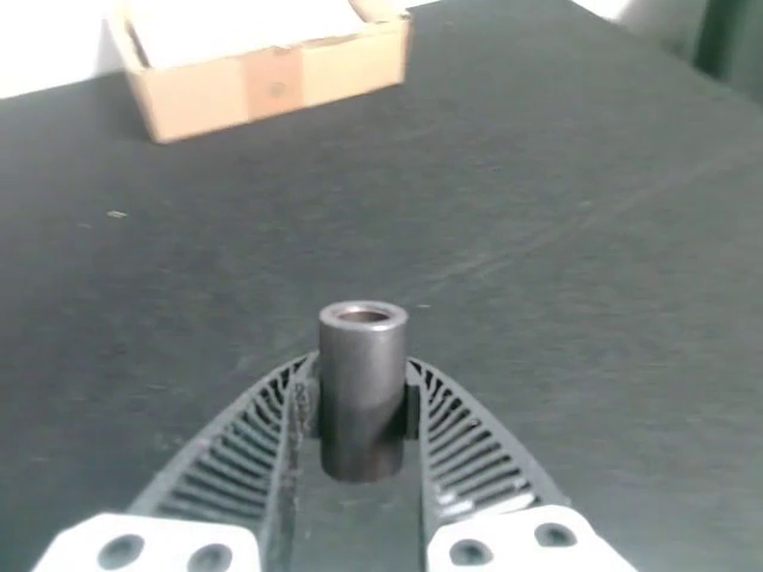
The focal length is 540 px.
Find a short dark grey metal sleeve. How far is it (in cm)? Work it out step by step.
Position in the image: (360, 341)
Endpoints: (362, 300), (362, 482)
Size in pixels = 482 - 300 = 182 px
Actual size ≈ 4.1 cm
Depth = focal length · actual size / size in pixels = 540 · 4.1 / 182 = 12.2 cm
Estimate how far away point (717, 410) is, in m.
0.24
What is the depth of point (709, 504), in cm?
21.7
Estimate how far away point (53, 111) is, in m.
0.39
